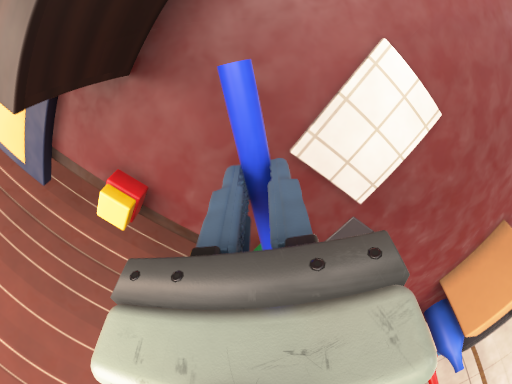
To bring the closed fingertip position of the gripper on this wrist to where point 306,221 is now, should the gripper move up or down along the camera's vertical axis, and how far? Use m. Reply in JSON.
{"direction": "down", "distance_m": 0.021}

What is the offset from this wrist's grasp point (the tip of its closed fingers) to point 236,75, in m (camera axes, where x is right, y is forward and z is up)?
(-0.013, -0.047, 0.053)

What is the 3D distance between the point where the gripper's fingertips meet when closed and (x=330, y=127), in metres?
0.11

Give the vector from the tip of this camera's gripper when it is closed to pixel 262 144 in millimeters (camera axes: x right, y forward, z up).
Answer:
(2, -21, 20)

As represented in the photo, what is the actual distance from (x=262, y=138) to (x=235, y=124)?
18 mm

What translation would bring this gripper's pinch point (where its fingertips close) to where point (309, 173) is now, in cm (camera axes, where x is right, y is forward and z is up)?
(5.8, 9.2, 1.2)

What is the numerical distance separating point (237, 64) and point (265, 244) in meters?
0.13

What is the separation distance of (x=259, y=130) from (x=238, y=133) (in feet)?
0.04

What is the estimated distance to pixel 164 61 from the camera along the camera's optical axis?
0.18m

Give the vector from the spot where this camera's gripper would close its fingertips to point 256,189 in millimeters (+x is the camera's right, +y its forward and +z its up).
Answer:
(-2, -7, -7)

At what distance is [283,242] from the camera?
8.2 centimetres

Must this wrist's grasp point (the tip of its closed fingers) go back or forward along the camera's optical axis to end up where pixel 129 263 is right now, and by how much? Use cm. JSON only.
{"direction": "back", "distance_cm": 8.2}

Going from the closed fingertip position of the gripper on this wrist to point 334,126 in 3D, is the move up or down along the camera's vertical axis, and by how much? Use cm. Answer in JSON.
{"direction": "up", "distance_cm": 5.8}

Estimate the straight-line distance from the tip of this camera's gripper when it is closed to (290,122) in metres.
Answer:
0.09

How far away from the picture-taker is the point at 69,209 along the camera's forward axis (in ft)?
2.07

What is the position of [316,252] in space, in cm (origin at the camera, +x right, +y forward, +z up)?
(1.8, 6.3, -1.8)

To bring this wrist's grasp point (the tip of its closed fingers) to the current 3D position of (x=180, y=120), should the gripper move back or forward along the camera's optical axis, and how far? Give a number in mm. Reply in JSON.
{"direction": "forward", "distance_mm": 59}

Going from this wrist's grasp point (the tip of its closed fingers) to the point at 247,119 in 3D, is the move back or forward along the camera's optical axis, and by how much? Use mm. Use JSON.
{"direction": "back", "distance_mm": 33}

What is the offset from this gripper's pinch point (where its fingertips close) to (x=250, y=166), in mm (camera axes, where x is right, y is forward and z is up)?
(-6, -16, 7)

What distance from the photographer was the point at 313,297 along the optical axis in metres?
0.05
